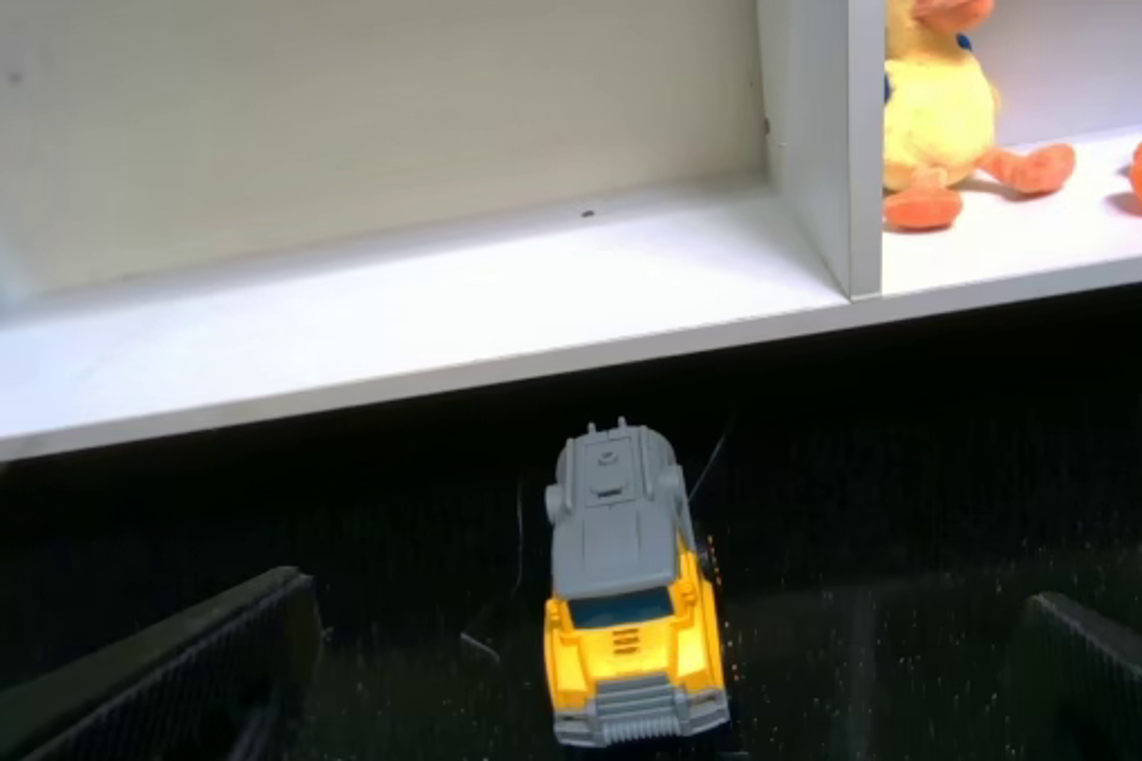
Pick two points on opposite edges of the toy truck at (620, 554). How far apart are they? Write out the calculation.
Physical size ~ 10.7 cm
Edge pixels: (606, 432), (643, 737)
Apparent size = sqrt((643 - 606)**2 + (737 - 432)**2) = 307 px
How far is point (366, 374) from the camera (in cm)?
30.6
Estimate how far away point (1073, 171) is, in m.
0.35
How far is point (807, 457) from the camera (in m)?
0.36
